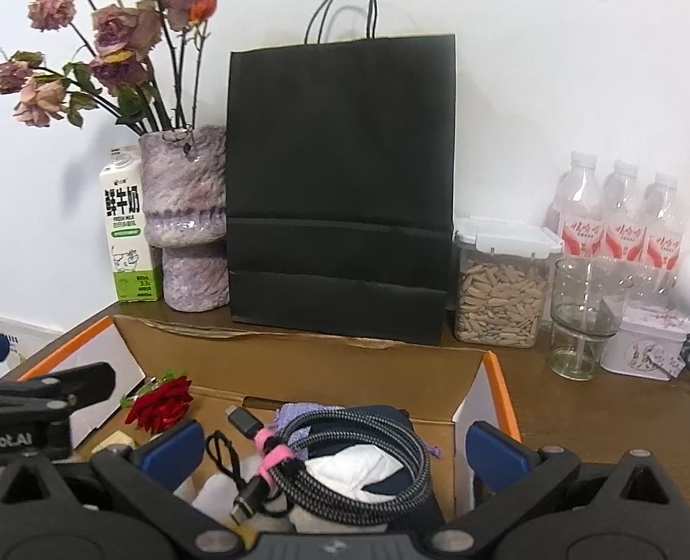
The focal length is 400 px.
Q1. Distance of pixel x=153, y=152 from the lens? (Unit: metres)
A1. About 0.435 m.

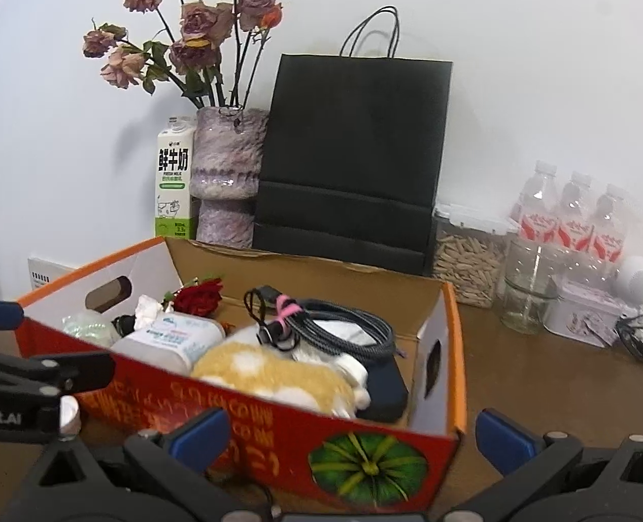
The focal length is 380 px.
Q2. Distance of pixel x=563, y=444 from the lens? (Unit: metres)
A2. About 0.070 m.

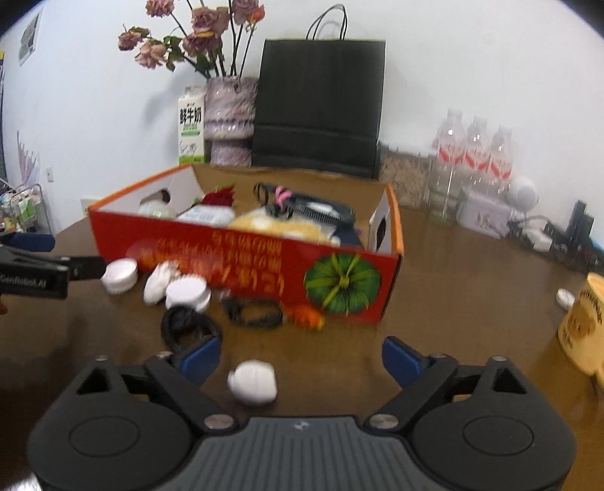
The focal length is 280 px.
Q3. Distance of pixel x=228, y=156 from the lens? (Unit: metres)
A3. About 0.587 m.

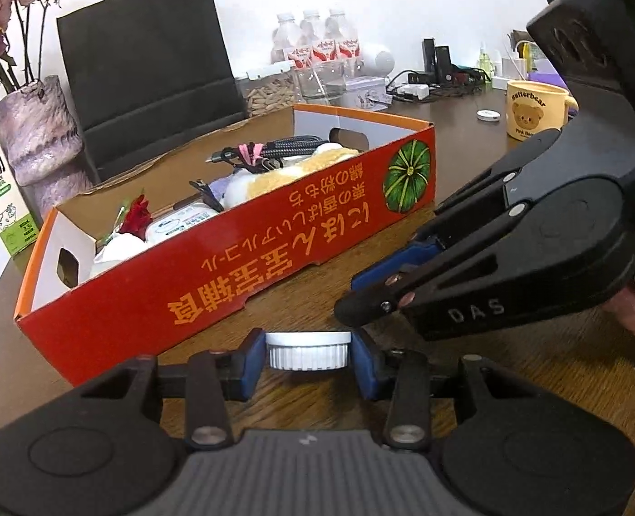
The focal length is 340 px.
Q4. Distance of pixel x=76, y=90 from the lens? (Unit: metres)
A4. About 0.364 m.

